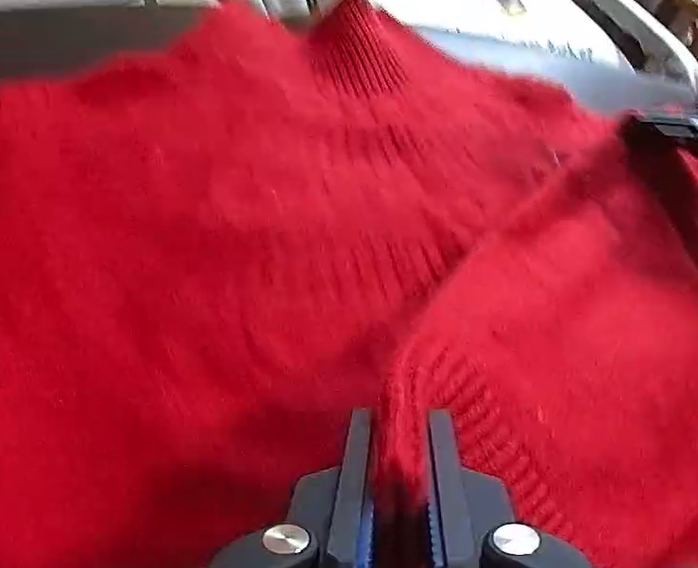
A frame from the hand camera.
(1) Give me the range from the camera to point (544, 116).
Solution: 34.4 cm
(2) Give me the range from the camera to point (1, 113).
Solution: 21.2 cm
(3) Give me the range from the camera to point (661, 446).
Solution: 19.4 cm
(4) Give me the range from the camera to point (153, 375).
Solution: 17.0 cm
